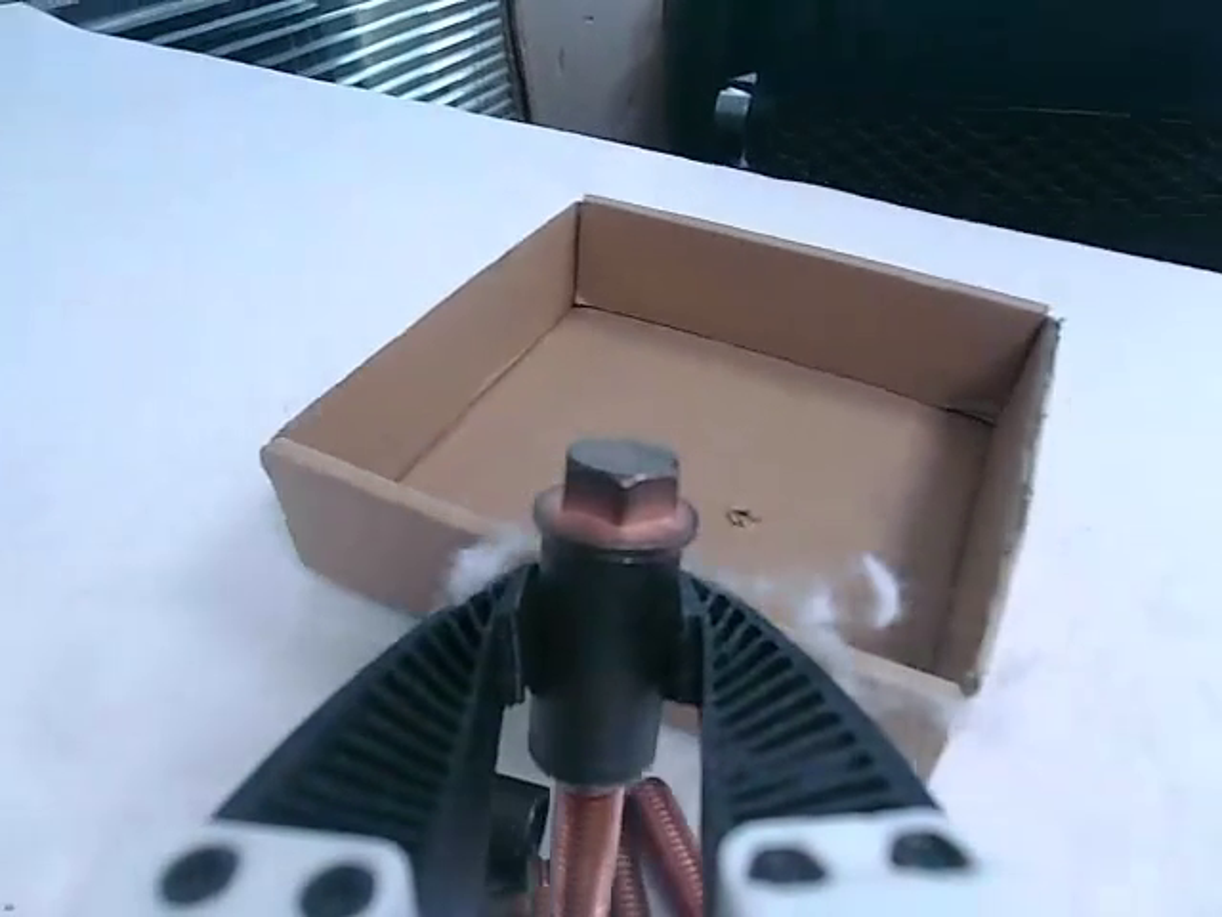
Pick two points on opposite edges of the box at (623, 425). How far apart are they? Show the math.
Physical size: about 15.8 cm
Opposite edges: (381, 349), (1016, 550)
Size in pixels = sqrt((1016 - 381)^2 + (550 - 349)^2) = 666 px
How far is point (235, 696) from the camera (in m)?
0.195
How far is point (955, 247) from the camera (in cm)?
36.3
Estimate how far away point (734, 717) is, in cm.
9.6
